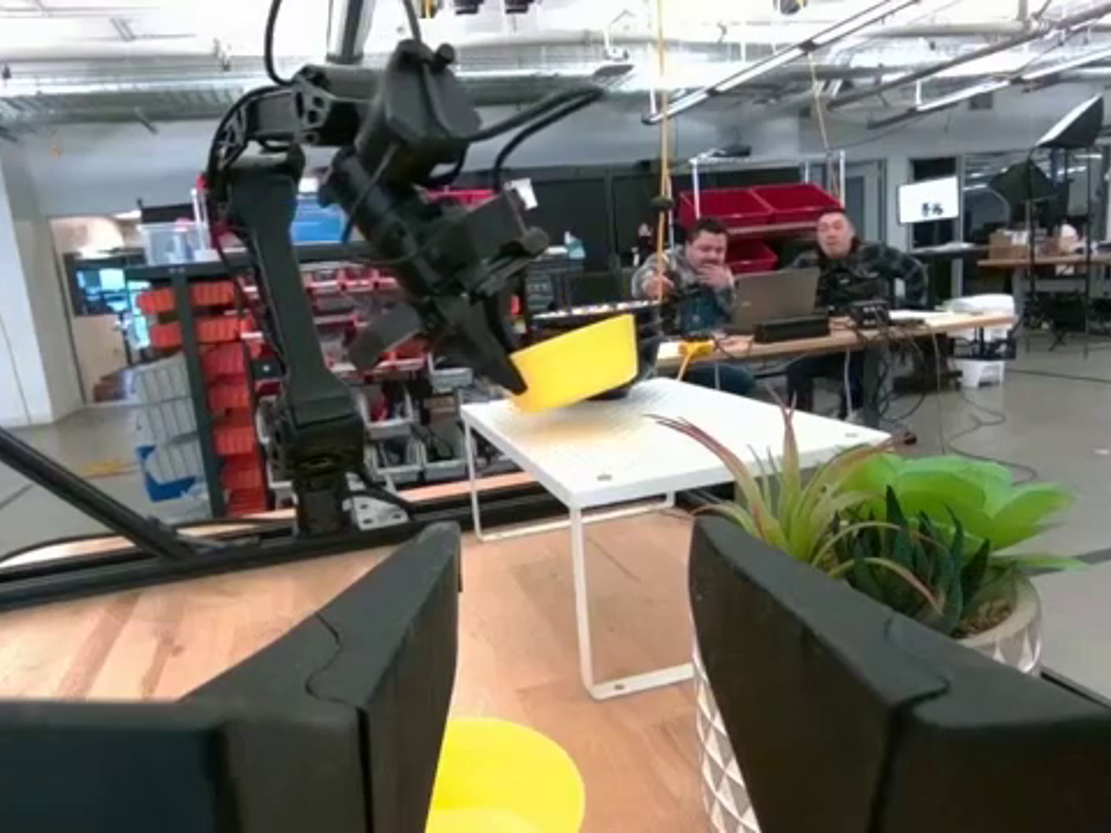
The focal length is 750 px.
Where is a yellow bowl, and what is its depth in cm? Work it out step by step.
Position in the image: (572, 366)
Endpoints: (526, 382), (636, 345)
Span in the image = √((636 - 526)² + (382 - 345)²) = 116 px
Physical span ≈ 8.4 cm
Depth = focal length × physical span / span in the image = 750 × 8.4 / 116 = 54.3 cm
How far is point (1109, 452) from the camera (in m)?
3.358
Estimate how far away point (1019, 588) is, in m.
0.274
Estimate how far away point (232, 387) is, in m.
2.690
